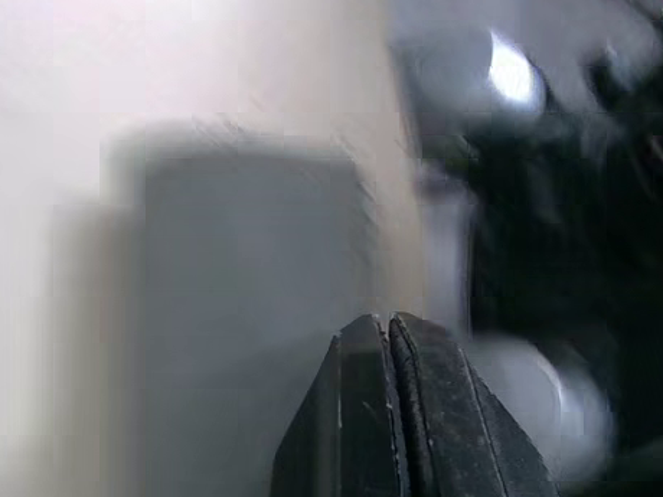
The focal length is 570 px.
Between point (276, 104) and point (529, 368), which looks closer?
point (276, 104)

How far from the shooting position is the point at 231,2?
0.577ft

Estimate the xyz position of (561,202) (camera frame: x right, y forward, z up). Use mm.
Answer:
(124, 308, 25)

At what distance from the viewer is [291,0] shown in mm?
188

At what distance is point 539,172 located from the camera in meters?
0.325

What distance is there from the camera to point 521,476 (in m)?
0.061

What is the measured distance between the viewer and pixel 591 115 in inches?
12.22

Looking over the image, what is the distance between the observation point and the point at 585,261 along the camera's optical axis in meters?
0.301

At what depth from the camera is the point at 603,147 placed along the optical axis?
0.942ft

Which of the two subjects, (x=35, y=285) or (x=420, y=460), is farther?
(x=35, y=285)

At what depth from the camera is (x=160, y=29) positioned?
0.158m

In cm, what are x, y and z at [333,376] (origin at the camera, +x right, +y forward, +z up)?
(0.0, 7.4, -1.7)

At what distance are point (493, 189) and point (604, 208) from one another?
0.274 ft

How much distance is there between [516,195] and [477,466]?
0.978 ft

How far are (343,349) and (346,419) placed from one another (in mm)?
14

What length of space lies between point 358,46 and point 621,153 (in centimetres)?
15.6

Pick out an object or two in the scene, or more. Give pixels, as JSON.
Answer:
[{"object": "case", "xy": [238, 303]}]

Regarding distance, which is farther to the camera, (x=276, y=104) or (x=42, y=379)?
(x=276, y=104)
